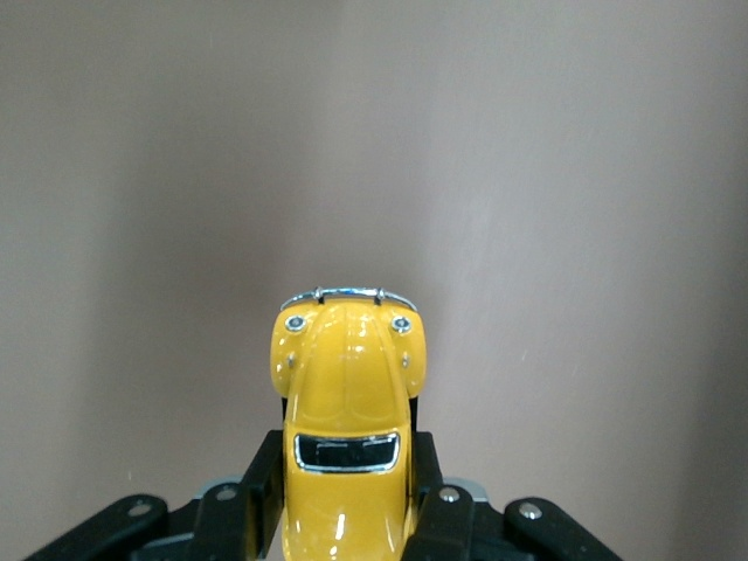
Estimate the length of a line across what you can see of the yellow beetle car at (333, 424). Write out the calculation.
Real span ≈ 3.5 cm
Endpoints: (284, 424), (410, 424)
Span in the image = 410 − 284 = 126 px
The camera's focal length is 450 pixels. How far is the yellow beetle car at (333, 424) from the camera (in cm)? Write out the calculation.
Depth = focal length × real span ÷ span in the image = 450 × 3.5 ÷ 126 = 12.5 cm
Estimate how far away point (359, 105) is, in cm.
33.1
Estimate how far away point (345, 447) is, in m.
0.12
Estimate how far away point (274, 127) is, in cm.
33.7
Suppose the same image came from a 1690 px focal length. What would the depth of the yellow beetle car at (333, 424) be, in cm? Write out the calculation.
Depth = focal length × real span ÷ span in the image = 1690 × 3.5 ÷ 126 = 46.9 cm
